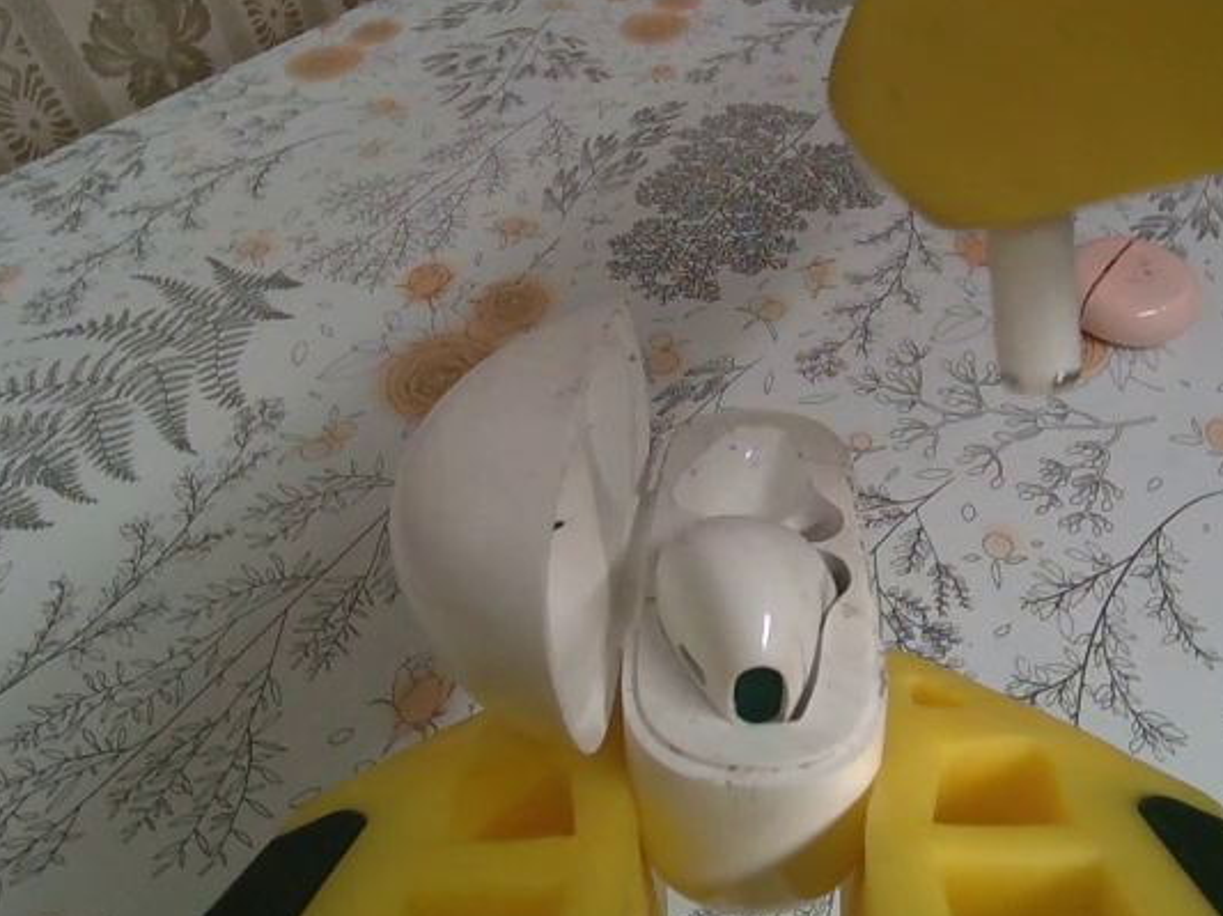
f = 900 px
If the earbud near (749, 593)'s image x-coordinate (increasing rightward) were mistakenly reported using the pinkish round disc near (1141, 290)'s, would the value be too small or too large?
too large
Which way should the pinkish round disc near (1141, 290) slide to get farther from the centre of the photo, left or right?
right
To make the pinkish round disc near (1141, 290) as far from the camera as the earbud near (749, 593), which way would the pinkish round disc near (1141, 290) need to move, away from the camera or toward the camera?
toward the camera
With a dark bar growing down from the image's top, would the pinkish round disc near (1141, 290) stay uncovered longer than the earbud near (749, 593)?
no
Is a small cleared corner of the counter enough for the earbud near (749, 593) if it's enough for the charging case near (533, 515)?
yes
